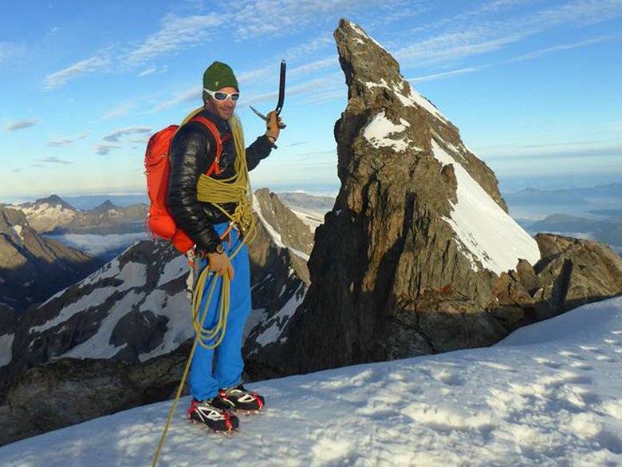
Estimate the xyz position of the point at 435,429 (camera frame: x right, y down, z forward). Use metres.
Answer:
(1.59, 2.50, 5.43)

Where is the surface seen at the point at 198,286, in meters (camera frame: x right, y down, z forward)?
(-1.56, 0.74, 5.89)

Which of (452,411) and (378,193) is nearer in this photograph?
(452,411)

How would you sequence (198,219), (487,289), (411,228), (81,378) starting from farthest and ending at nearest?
1. (411,228)
2. (487,289)
3. (81,378)
4. (198,219)

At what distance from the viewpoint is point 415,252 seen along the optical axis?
25562mm

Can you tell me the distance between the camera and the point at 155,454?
475 centimetres

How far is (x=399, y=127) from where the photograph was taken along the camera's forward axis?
34.0 meters

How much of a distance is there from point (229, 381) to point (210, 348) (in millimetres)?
621

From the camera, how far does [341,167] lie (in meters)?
39.9

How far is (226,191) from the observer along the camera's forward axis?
19.3ft

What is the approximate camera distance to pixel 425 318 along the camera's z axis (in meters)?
22.0

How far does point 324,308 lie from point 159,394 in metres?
20.0

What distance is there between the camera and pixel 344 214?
35.2 metres

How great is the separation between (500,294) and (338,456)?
20.6 m

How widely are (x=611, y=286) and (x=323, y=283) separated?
796 inches

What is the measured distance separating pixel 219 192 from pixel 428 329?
1788 cm

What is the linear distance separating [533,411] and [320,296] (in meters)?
30.9

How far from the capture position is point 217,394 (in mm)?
5809

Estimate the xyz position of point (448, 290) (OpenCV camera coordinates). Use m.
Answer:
(7.57, 3.12, 23.44)

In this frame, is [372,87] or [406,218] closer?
[406,218]

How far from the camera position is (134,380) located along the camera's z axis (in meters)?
17.3

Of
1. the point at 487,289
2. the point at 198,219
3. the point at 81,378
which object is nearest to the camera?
the point at 198,219

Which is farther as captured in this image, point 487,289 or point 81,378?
point 487,289
